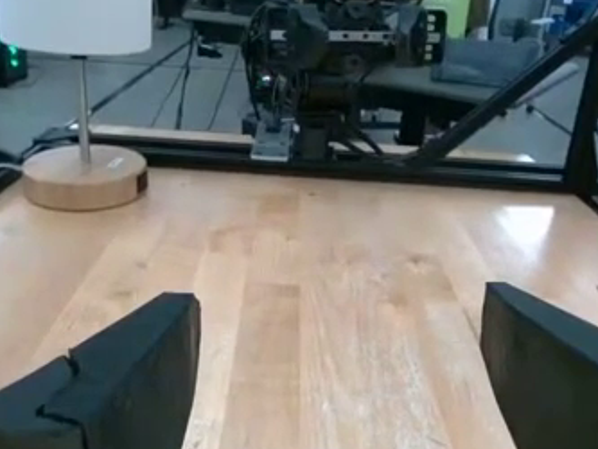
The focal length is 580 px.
For the spot at pixel (114, 142) versus the spot at pixel (448, 318), the deeper object is the spot at pixel (114, 142).
The image puts the spot at pixel (117, 290) at a depth of 19.3 inches.
The spot at pixel (121, 180) appears at a camera distance of 25.1 inches.
